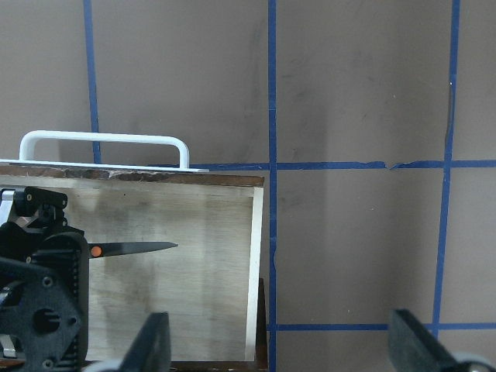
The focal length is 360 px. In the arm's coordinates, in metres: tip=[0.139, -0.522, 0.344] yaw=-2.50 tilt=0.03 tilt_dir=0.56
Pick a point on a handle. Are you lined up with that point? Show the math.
Handle: at (26, 149)
Going straight down, the gripper lands at: (267, 205)
Error right in the picture ≈ -0.233 m
Error up in the picture ≈ 0.081 m
Picture right, in the arm's axes = (cos(yaw), sin(yaw)) = (cos(-2.50), sin(-2.50)) = (-0.801, -0.598)
Picture up, in the arm's axes = (-sin(yaw), cos(yaw)) = (0.598, -0.801)
Move = error right × picture right + error up × picture up = -0.233 × (-0.801, -0.598) + 0.081 × (0.598, -0.801) = (0.235, 0.074) m
Goal = tip + move = (0.139, -0.522) + (0.235, 0.074) = (0.374, -0.448) m
Length of the move = √(0.235² + 0.074²) = 0.246 m
Lined up (within 0.02 m)? 0.246 ≥ 0.02, so no
